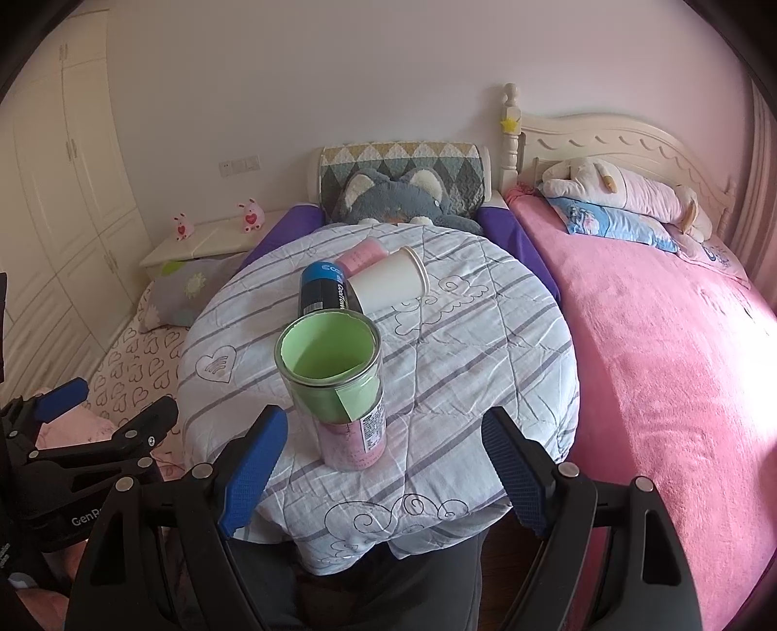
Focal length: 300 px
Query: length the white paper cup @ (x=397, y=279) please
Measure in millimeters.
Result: I'd put the white paper cup @ (x=397, y=279) at 93 millimeters.
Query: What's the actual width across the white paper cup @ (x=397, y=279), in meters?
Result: I'd estimate 0.061 meters.
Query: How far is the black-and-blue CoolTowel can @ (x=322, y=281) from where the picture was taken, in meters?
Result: Looks like 0.362 meters.
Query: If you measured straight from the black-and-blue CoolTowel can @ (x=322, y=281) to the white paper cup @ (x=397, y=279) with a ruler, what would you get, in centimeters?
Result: Roughly 9.5 centimeters.
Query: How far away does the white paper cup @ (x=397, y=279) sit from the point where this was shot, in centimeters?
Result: About 37.6 centimeters from the camera.
